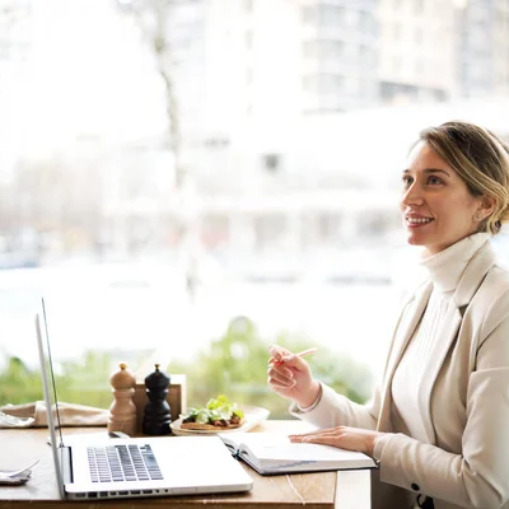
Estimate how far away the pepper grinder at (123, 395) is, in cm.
246.3
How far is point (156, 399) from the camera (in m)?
2.473
